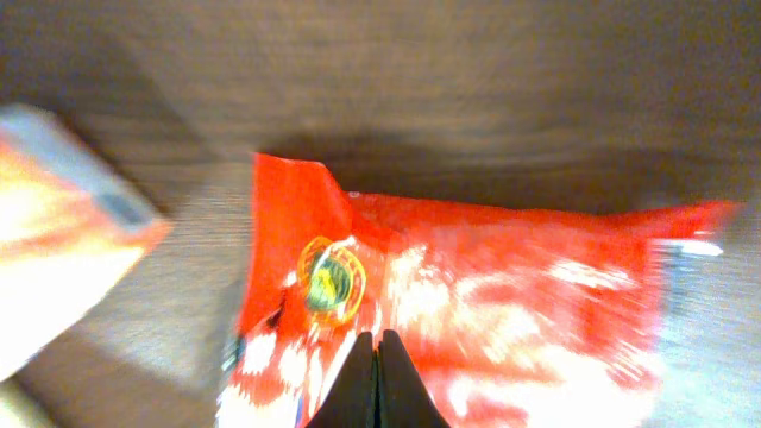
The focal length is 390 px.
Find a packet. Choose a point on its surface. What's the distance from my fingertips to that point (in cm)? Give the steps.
Where the fingertips would meet: at (377, 351), depth: about 9.5 cm
Packet: at (514, 293), depth: about 13.3 cm
Forward = object depth - fingertip depth = 13.3 - 9.5 = 3.8 cm
Right of the fingertips: about 4.7 cm
Down from the fingertips: about -0.7 cm
Total distance = sqrt(forward^2 + right^2 + down^2) = sqrt(3.8^2 + 4.7^2 + (-0.7)^2) = 6.1 cm
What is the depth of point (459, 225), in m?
0.126
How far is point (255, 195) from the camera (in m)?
0.120
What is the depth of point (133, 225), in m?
0.114
